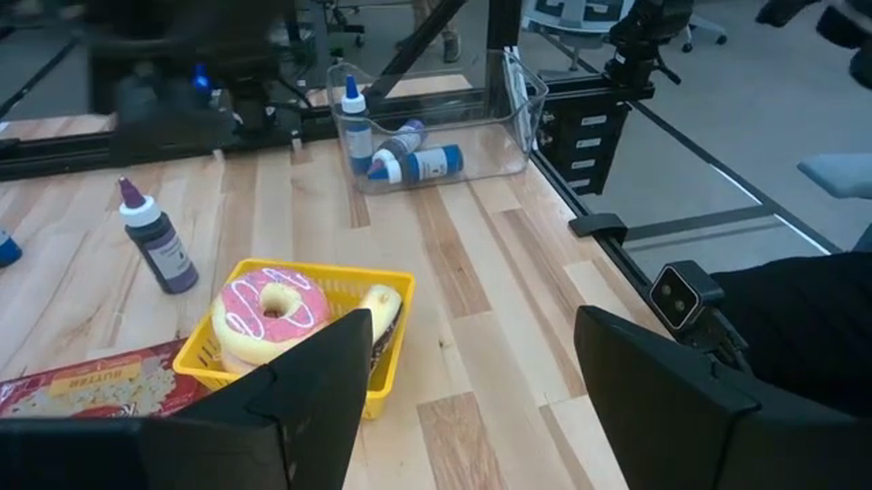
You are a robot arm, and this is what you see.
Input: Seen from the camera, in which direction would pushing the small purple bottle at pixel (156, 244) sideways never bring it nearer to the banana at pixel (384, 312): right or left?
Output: Left
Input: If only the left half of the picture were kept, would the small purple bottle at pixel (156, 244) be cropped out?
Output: No
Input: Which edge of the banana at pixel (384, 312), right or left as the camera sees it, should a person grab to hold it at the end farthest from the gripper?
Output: Left
